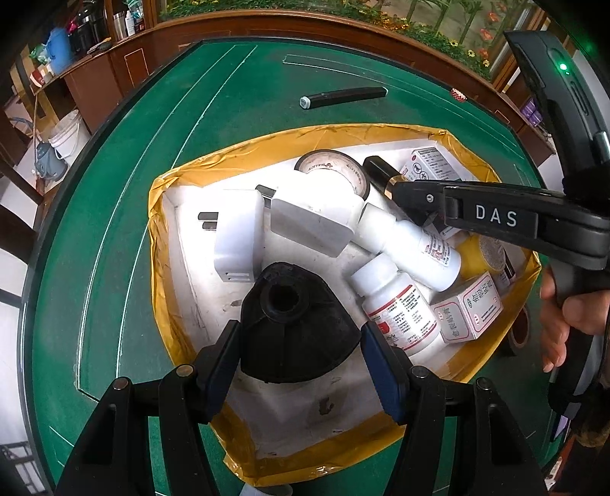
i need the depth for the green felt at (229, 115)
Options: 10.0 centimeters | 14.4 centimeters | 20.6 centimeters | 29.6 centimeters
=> 20.6 centimeters
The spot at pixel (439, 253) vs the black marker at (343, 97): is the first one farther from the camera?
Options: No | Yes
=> No
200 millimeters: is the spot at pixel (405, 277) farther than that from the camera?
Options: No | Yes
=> No
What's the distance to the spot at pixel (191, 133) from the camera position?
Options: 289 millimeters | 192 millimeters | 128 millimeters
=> 192 millimeters
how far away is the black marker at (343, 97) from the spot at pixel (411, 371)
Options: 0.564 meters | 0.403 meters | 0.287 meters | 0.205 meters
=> 0.287 meters
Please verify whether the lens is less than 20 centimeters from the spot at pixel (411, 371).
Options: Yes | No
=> Yes
